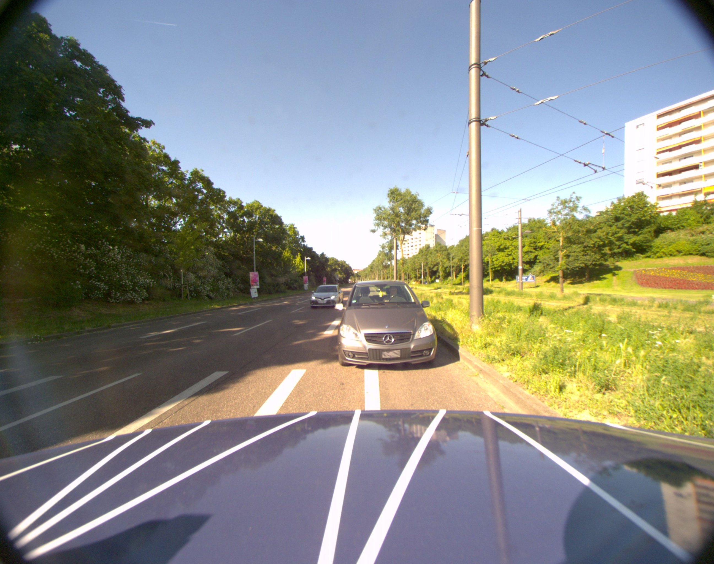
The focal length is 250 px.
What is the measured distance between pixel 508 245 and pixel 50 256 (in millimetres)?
56982

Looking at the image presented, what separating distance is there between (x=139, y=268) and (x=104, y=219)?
26.0ft

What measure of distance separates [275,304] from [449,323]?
17.0m

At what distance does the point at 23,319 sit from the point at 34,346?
411 centimetres

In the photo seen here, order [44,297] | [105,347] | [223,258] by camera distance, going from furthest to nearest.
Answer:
[223,258] > [44,297] > [105,347]

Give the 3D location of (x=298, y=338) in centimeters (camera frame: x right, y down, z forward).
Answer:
(-185, 166, 773)

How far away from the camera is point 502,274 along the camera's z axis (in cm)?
5554

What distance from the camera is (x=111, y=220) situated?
36.2 ft

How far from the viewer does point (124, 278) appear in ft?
50.4

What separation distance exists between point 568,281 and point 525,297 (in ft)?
87.7

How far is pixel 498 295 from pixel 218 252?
28039 millimetres

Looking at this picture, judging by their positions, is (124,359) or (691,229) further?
(691,229)

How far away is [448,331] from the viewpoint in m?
6.41

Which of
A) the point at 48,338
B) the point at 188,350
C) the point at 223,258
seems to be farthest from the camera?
the point at 223,258

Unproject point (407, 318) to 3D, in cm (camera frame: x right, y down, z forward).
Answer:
(92, 62, 464)

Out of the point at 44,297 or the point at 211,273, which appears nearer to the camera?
the point at 44,297

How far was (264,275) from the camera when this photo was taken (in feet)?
116

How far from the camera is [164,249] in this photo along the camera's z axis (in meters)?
20.0

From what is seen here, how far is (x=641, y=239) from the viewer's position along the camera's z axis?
34152mm

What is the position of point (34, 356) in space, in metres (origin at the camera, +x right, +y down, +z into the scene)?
(-8.66, 1.92, 6.70)

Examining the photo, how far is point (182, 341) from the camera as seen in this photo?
25.6 ft

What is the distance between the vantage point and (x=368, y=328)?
433 cm

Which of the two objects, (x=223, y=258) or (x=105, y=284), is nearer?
(x=105, y=284)
